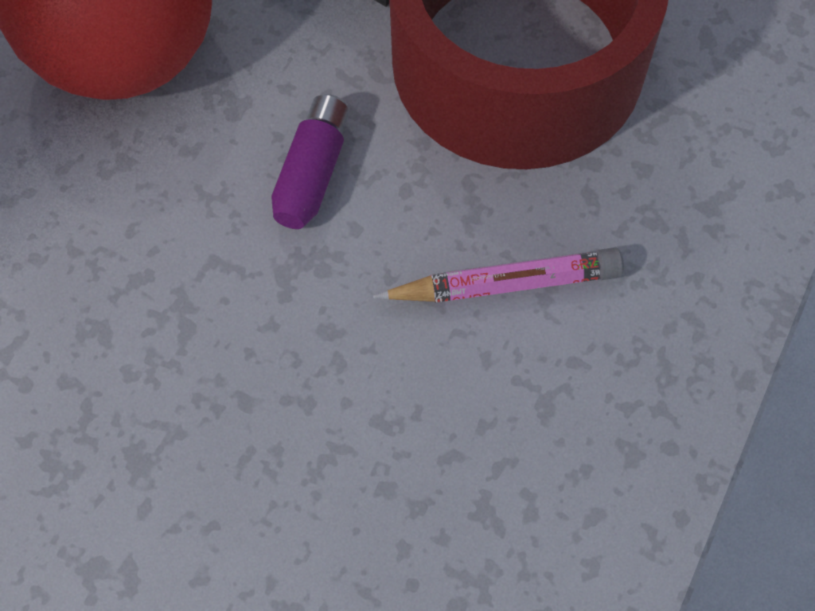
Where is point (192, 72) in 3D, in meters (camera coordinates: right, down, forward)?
(-0.082, -0.089, 0.421)

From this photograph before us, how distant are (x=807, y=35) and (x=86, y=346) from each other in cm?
29.2

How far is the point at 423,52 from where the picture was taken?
0.365 m

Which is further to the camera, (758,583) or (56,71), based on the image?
(758,583)

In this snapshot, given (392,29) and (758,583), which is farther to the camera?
(758,583)

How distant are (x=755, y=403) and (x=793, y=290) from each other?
4.5 cm

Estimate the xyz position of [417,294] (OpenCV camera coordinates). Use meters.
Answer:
(0.003, -0.004, 0.374)

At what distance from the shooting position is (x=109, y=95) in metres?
0.389

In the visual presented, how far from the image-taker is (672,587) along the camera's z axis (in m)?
0.342

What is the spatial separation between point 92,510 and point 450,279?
139mm

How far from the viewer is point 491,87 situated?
0.359 meters

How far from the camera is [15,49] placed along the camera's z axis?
381 millimetres

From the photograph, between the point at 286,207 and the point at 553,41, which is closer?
the point at 286,207

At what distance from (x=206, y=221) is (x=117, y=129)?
0.053 metres

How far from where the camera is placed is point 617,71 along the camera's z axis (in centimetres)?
36.1

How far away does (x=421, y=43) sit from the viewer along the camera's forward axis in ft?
1.202

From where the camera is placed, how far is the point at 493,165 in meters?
0.402
